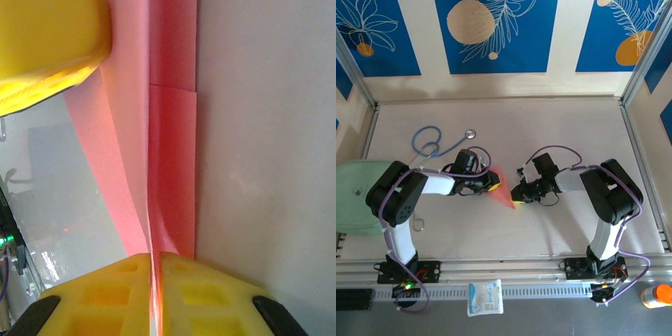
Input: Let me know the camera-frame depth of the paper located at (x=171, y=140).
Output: That's 8.2 centimetres.
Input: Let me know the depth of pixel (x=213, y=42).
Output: That's 6.7 centimetres.
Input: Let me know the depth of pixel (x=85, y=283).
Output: That's 6.9 centimetres.
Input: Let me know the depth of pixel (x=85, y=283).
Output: That's 6.9 centimetres.
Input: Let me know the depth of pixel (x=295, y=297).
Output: That's 6.4 centimetres.
